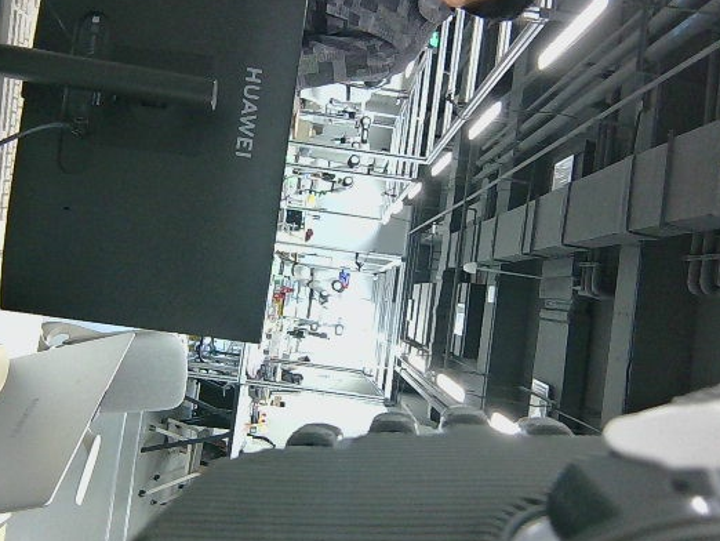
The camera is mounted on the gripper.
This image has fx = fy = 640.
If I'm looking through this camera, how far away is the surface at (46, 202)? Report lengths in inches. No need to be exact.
29
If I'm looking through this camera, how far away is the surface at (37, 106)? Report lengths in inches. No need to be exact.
28
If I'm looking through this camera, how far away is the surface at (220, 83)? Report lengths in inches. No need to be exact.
29
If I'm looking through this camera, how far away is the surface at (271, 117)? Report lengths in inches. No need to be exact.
29
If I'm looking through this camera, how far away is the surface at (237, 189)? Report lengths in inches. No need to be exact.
29
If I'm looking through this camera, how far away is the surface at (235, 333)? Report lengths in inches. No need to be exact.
29
